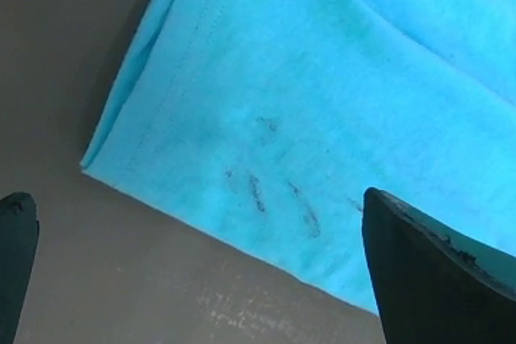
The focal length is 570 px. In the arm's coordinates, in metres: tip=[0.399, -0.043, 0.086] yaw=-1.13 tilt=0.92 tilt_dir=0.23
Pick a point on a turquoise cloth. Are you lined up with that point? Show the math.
Turquoise cloth: at (398, 6)
Going straight down, the gripper lands at: (154, 188)
Gap right in the picture ≈ 0.101 m
Gap up in the picture ≈ 0.073 m
Picture right, in the arm's axes = (cos(yaw), sin(yaw)) = (cos(-1.13), sin(-1.13)) = (0.427, -0.904)
Picture up, in the arm's axes = (-sin(yaw), cos(yaw)) = (0.904, 0.427)
Move = gap right × picture right + gap up × picture up = 0.101 × (0.427, -0.904) + 0.073 × (0.904, 0.427) = (0.109, -0.060) m
Target = tip + move = (0.399, -0.043) + (0.109, -0.060) = (0.508, -0.103) m
Length of the move = √(0.109² + (-0.060)²) = 0.124 m
Lined up (within 0.02 m)? 0.124 ≥ 0.02, so no
